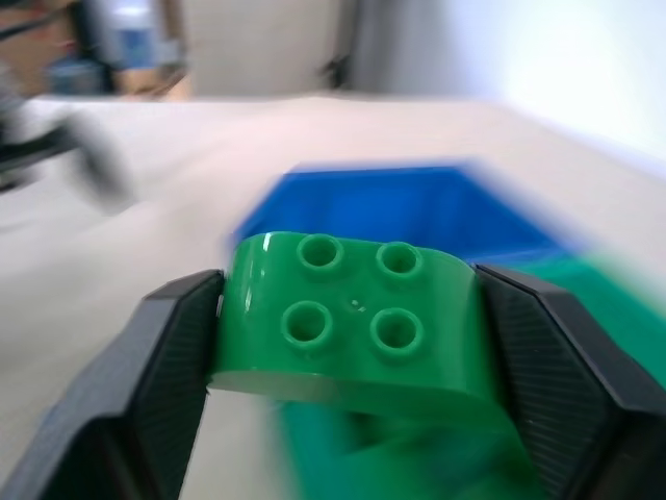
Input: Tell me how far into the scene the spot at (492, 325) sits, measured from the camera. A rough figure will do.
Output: 87 millimetres
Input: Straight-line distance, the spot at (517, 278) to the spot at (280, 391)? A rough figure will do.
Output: 55 millimetres
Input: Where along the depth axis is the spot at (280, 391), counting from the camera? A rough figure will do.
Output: 88 millimetres
